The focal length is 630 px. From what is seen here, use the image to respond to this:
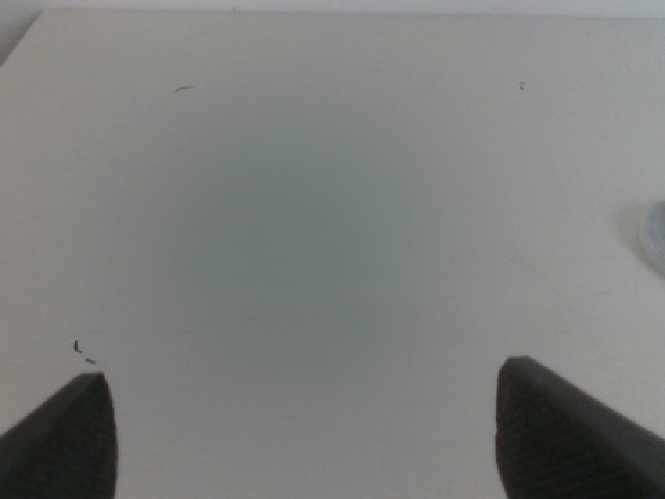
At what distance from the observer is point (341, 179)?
1.243 ft

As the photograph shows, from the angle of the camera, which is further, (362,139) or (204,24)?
(204,24)

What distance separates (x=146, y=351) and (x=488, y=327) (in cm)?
15.4

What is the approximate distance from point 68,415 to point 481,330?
0.224m

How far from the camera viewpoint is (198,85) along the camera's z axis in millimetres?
465

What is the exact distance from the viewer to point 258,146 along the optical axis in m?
0.403

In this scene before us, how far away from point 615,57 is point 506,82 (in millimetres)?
115

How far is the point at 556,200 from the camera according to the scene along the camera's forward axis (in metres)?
0.374

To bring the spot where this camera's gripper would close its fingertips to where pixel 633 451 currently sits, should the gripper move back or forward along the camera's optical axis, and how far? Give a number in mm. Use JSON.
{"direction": "back", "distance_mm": 34}

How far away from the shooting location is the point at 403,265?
1.062 ft

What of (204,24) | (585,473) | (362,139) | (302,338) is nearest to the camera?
(585,473)

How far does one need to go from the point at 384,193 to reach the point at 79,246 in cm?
17.2

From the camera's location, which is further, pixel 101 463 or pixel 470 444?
pixel 470 444

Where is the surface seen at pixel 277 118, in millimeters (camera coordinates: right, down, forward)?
(-38, -91, 432)

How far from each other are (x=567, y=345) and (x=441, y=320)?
5.5 centimetres

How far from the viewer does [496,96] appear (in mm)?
471

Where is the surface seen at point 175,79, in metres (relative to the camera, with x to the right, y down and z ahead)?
(-0.119, -0.129, 0.469)

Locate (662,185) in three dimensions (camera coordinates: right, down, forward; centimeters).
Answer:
(19.7, -3.9, 39.1)

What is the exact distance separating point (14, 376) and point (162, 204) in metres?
0.129

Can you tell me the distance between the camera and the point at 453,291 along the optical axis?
0.311 metres

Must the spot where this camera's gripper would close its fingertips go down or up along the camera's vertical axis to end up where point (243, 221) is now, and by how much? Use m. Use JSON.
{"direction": "up", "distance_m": 0.047}

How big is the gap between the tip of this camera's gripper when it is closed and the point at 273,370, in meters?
0.150

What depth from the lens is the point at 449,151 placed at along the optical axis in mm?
410

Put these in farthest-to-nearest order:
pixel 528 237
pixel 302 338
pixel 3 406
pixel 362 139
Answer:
pixel 362 139 > pixel 528 237 > pixel 302 338 > pixel 3 406

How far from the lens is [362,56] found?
1.697 feet

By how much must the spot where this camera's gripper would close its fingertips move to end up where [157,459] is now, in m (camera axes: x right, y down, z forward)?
(-0.061, 0.047, 0.112)

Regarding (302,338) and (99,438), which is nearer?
(99,438)
